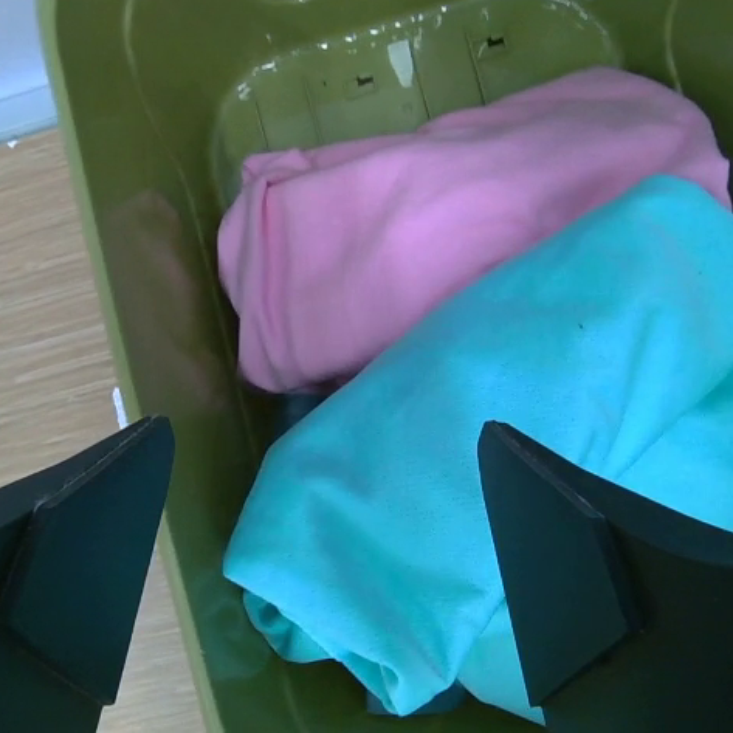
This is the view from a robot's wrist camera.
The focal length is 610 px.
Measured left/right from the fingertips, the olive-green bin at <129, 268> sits 7.4 cm to the left.
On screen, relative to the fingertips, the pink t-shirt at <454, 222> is higher.
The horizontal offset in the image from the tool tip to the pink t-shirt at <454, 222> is 5.4 cm to the right.
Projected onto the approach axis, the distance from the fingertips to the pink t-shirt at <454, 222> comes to 12.9 cm.
